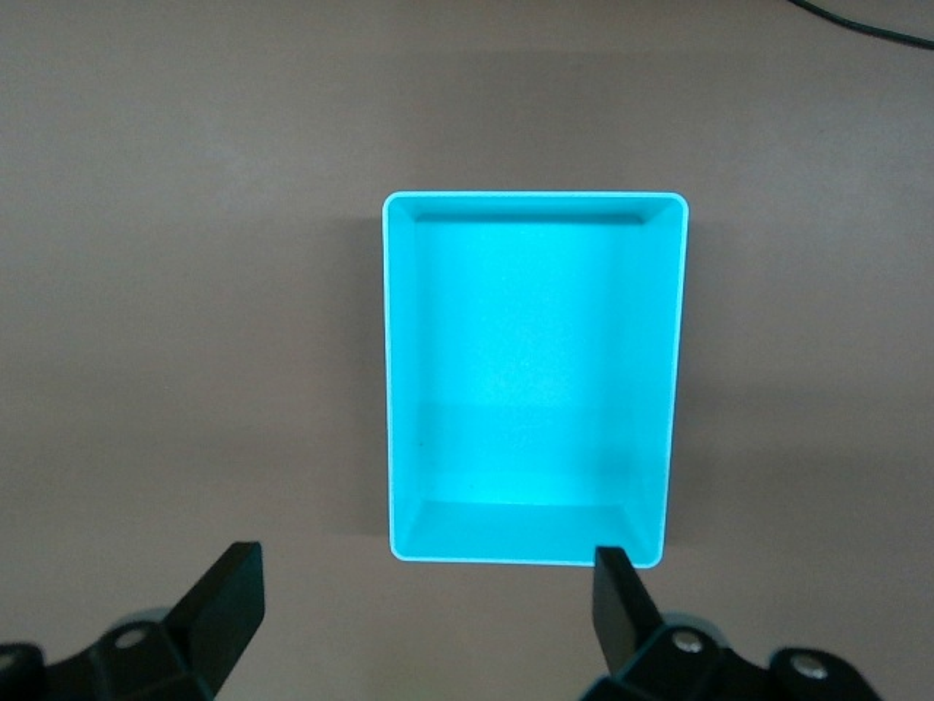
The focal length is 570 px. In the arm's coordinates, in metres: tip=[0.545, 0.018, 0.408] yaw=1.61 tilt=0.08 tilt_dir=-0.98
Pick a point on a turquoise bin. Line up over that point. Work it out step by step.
Turquoise bin: pixel (533, 303)
Spot straight below the gripper: (482, 349)
Offset right in the picture ~ 0.051 m
Offset up in the picture ~ 0.046 m
Picture right, in the arm's axes = (cos(yaw), sin(yaw)) = (cos(1.61), sin(1.61)) = (-0.039, 0.999)
Picture up, in the arm's axes = (-sin(yaw), cos(yaw)) = (-0.999, -0.039)
Move = offset right * picture right + offset up * picture up = 0.051 * (-0.039, 0.999) + 0.046 * (-0.999, -0.039) = (-0.048, 0.049) m
New position = tip + move = (0.545, 0.018) + (-0.048, 0.049) = (0.497, 0.067) m
Length of the move = sqrt((-0.048)**2 + 0.049**2) = 0.069 m
Lined up to begin with (within 0.02 m)? 0.069 >= 0.02, so no
